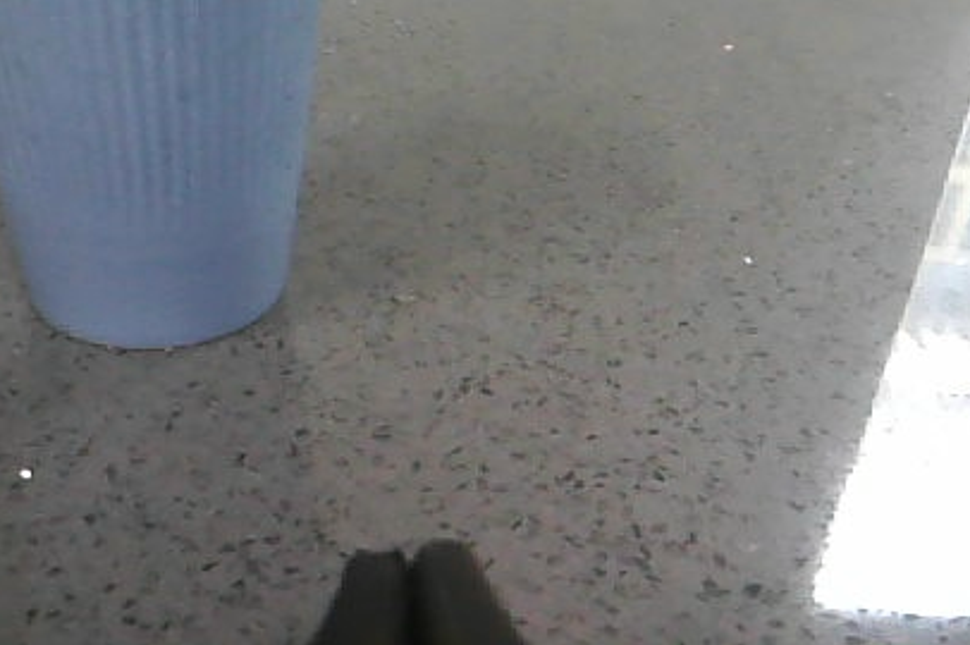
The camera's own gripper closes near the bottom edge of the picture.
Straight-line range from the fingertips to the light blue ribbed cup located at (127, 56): 5.0 inches.
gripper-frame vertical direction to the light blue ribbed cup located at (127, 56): Up.
